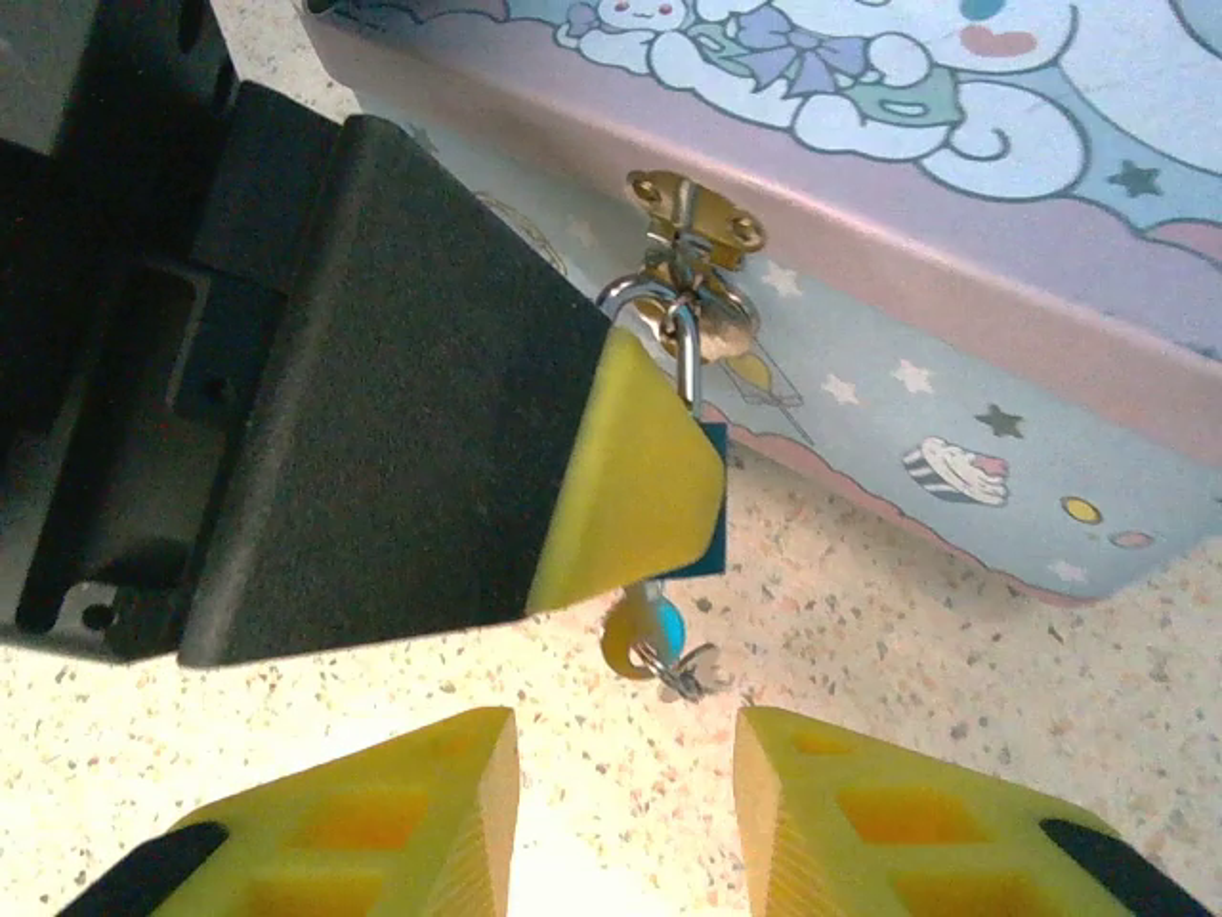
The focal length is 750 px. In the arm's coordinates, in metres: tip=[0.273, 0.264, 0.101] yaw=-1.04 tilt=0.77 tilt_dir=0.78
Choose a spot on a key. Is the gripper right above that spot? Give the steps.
Key: pixel (640, 627)
Spot straight below the gripper: (711, 713)
Error right in the picture ≈ -0.003 m
Error up in the picture ≈ 0.015 m
Picture right, in the arm's axes = (cos(yaw), sin(yaw)) = (cos(-1.04), sin(-1.04)) = (0.506, -0.862)
Picture up, in the arm's axes = (-sin(yaw), cos(yaw)) = (0.862, 0.506)
Move = error right × picture right + error up × picture up = -0.003 × (0.506, -0.862) + 0.015 × (0.862, 0.506) = (0.011, 0.010) m
Goal = tip + move = (0.273, 0.264) + (0.011, 0.010) = (0.284, 0.274) m
Length of the move = √(0.011² + 0.010²) = 0.015 m
Lined up (within 0.02 m)? 0.015 < 0.02, so yes
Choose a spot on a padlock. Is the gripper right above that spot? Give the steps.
Padlock: pixel (673, 344)
Spot straight below the gripper: (711, 713)
Error right in the picture ≈ 0.005 m (as if seen from straight overhead; perspective puts the point's pixel left of the landing spot)
Error up in the picture ≈ 0.061 m
Picture right, in the arm's axes = (cos(yaw), sin(yaw)) = (cos(-1.04), sin(-1.04)) = (0.506, -0.862)
Picture up, in the arm's axes = (-sin(yaw), cos(yaw)) = (0.862, 0.506)
Move = error right × picture right + error up × picture up = 0.005 × (0.506, -0.862) + 0.061 × (0.862, 0.506) = (0.055, 0.027) m
Goal = tip + move = (0.273, 0.264) + (0.055, 0.027) = (0.328, 0.291) m
Length of the move = √(0.055² + 0.027²) = 0.061 m
Lined up (within 0.02 m)? 0.061 ≥ 0.02, so no
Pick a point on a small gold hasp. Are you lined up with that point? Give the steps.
Small gold hasp: pixel (697, 209)
Spot straight below the gripper: (711, 713)
Error right in the picture ≈ 0.012 m
Error up in the picture ≈ 0.070 m
Picture right, in the arm's axes = (cos(yaw), sin(yaw)) = (cos(-1.04), sin(-1.04)) = (0.506, -0.862)
Picture up, in the arm's axes = (-sin(yaw), cos(yaw)) = (0.862, 0.506)
Move = error right × picture right + error up × picture up = 0.012 × (0.506, -0.862) + 0.070 × (0.862, 0.506) = (0.066, 0.025) m
Goal = tip + move = (0.273, 0.264) + (0.066, 0.025) = (0.339, 0.289) m
Length of the move = √(0.066² + 0.025²) = 0.071 m
Lined up (within 0.02 m)? 0.071 ≥ 0.02, so no
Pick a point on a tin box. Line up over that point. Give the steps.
Tin box: pixel (993, 308)
Spot straight below the gripper: (711, 713)
Error right in the picture ≈ 0.047 m
Error up in the picture ≈ 0.048 m
Picture right, in the arm's axes = (cos(yaw), sin(yaw)) = (cos(-1.04), sin(-1.04)) = (0.506, -0.862)
Picture up, in the arm's axes = (-sin(yaw), cos(yaw)) = (0.862, 0.506)
Move = error right × picture right + error up × picture up = 0.047 × (0.506, -0.862) + 0.048 × (0.862, 0.506) = (0.065, -0.016) m
Goal = tip + move = (0.273, 0.264) + (0.065, -0.016) = (0.338, 0.248) m
Length of the move = √(0.065² + (-0.016)²) = 0.067 m
Lined up already (within 0.02 m)? 0.067 ≥ 0.02, so no
